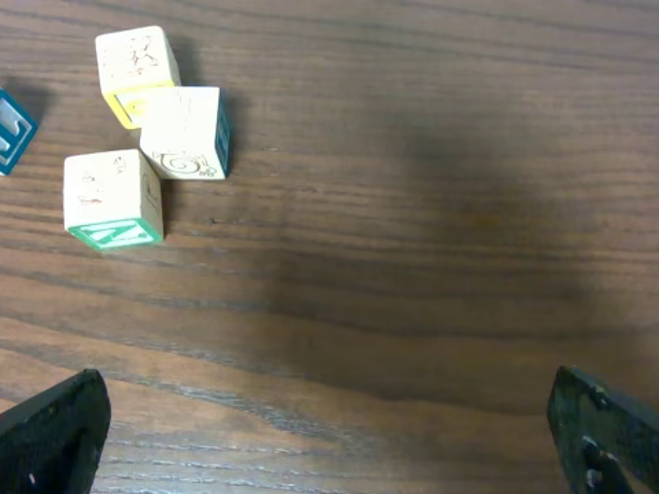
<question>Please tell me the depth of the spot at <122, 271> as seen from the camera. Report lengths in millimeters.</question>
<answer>190 mm</answer>
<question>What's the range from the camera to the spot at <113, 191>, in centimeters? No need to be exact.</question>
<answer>17 cm</answer>
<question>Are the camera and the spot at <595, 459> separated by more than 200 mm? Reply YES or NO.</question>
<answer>NO</answer>
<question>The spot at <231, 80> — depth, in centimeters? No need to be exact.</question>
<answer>22 cm</answer>
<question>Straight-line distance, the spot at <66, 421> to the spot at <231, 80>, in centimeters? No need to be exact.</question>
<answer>19 cm</answer>
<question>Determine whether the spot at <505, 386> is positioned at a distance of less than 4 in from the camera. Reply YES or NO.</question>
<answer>NO</answer>
